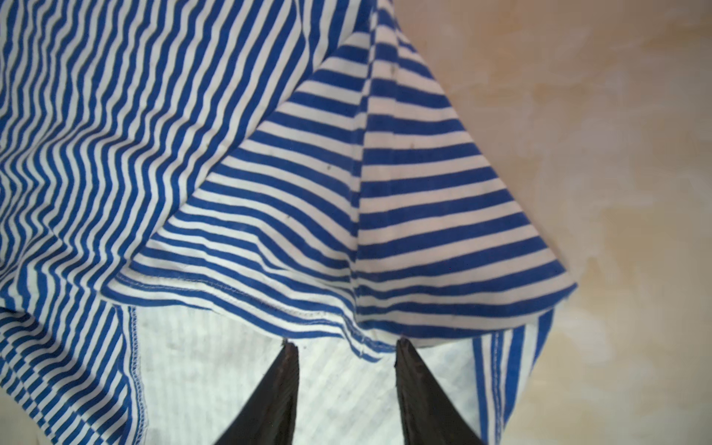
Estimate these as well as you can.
[INFO] end effector approach offset of the stitched hem @ (x=238, y=296): 0.041 m
[INFO] required lateral move for the stitched hem @ (x=238, y=296): left
